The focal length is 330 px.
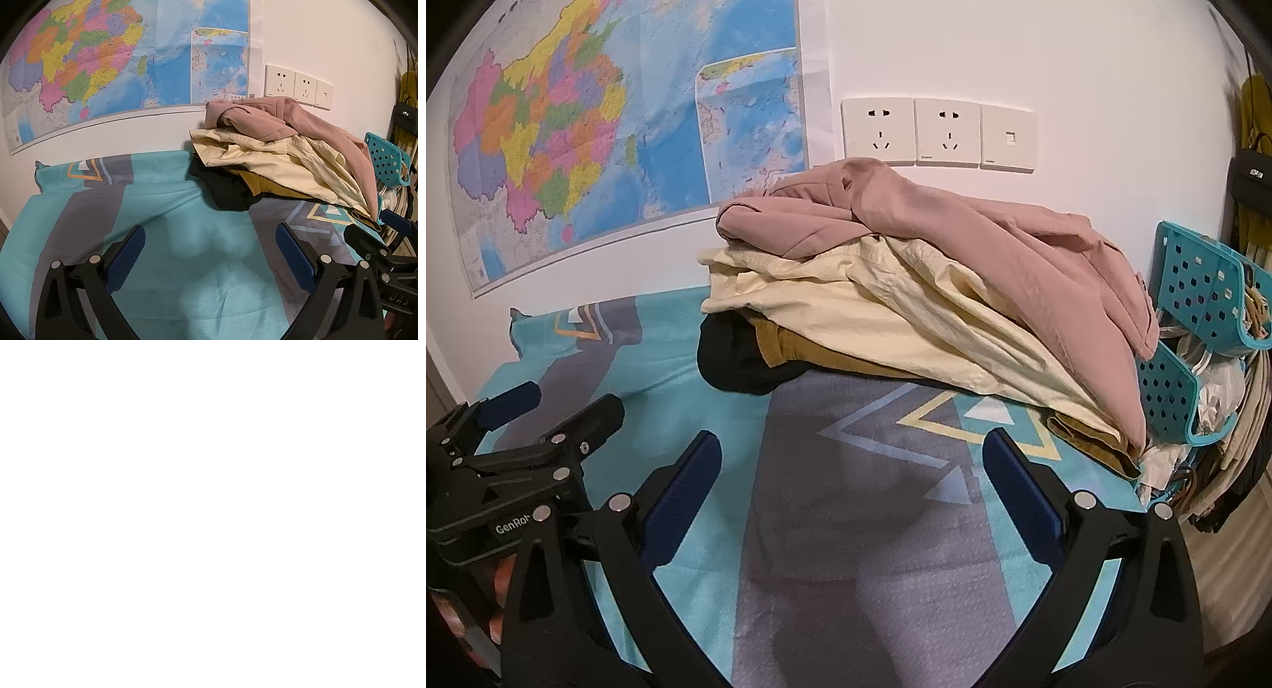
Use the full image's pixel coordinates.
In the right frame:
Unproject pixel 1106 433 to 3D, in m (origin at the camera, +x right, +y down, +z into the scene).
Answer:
(0.211, 0.073, 0.198)

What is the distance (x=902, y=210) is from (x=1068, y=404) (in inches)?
8.31

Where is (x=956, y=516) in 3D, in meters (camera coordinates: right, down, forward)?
(0.072, 0.117, 0.191)

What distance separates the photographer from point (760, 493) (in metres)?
0.22

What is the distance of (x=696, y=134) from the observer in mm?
307

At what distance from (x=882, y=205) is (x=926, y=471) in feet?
0.70

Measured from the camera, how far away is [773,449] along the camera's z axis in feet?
0.82

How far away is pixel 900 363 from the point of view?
0.872ft

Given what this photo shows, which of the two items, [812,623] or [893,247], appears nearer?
[812,623]

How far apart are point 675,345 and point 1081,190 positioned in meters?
0.62

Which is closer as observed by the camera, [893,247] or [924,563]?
[924,563]

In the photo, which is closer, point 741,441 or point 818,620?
point 818,620

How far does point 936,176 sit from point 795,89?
0.20 m

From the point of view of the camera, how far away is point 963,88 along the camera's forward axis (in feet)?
0.94

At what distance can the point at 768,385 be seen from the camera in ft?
0.97

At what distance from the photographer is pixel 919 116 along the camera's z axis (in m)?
0.31

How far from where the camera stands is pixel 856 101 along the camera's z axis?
0.30m
